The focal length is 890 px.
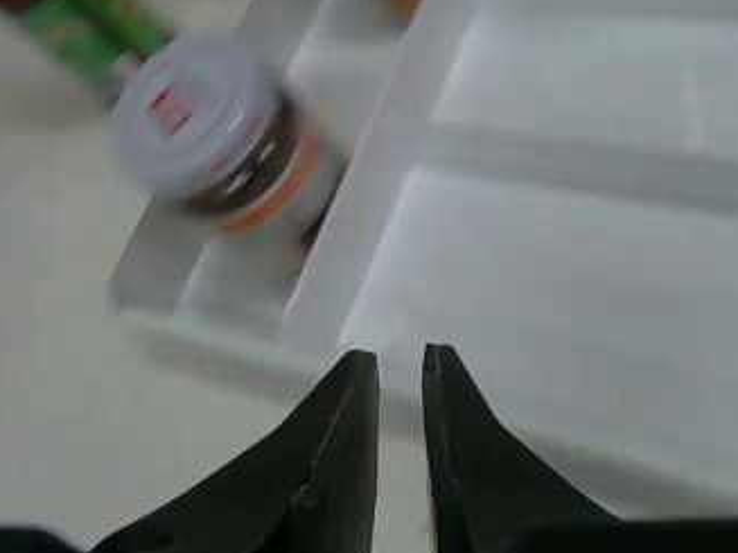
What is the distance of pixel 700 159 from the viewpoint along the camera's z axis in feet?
0.973

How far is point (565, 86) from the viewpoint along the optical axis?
35.3cm

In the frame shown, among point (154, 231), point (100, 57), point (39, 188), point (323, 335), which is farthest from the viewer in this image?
point (39, 188)

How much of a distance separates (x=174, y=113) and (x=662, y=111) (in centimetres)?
17.9

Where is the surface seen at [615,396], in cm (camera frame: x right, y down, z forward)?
(8.2, 4.0, 29.3)

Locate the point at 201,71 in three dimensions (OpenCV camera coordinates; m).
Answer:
(-0.057, -0.071, 0.310)

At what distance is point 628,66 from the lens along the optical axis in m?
0.343

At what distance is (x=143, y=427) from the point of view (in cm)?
38.6

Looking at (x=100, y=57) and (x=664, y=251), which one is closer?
(x=664, y=251)

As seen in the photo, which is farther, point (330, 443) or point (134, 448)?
point (134, 448)

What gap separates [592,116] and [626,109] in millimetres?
13

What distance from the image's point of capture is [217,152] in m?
0.292

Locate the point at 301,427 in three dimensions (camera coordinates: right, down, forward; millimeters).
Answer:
(-8, 18, 106)

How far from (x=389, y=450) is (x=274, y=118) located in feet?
0.414

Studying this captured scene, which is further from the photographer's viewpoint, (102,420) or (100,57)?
(100,57)

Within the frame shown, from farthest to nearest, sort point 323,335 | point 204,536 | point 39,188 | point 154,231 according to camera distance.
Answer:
point 39,188
point 154,231
point 323,335
point 204,536

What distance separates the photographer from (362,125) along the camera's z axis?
399mm

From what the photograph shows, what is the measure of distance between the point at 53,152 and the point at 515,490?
1.520ft

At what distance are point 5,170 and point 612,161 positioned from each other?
13.93 inches

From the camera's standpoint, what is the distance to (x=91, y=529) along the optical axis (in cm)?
37.7

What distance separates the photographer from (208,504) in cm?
8.5

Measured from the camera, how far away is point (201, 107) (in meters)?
0.303

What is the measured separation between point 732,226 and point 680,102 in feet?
0.191
